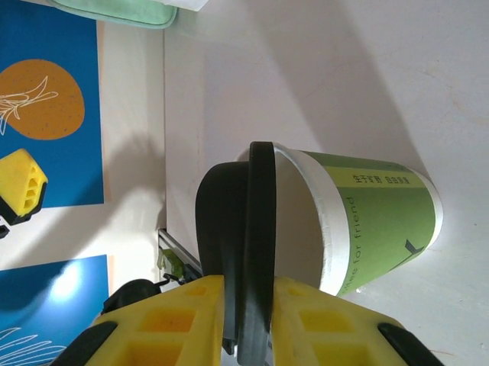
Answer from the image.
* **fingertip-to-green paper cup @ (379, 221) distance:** 7.0 cm
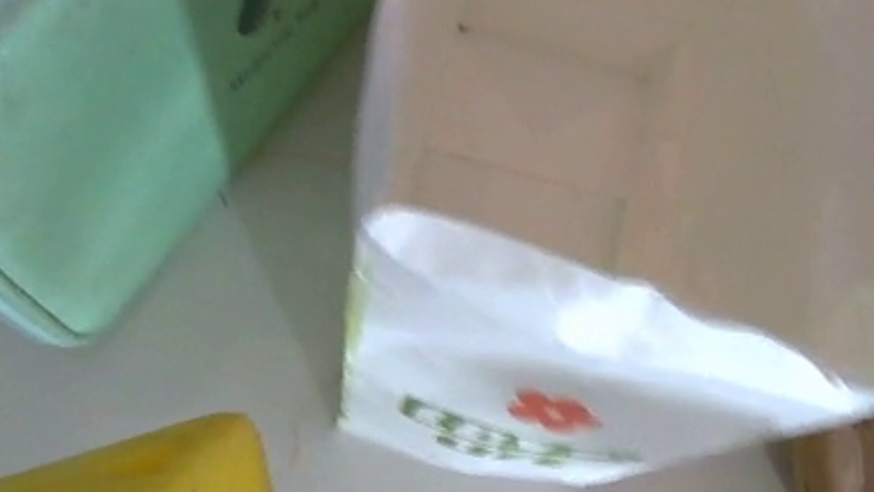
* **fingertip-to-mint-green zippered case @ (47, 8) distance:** 17.0 cm
